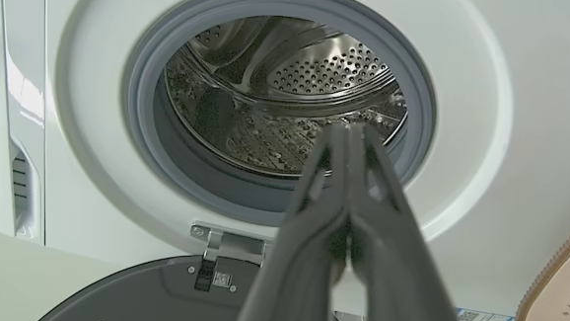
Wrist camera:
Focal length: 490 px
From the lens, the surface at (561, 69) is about 17.5 inches away.
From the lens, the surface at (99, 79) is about 20.7 inches away.
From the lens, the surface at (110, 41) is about 19.4 inches away.
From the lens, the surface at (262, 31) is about 35.4 inches away.
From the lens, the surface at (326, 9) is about 17.6 inches away.
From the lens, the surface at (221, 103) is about 37.6 inches away.
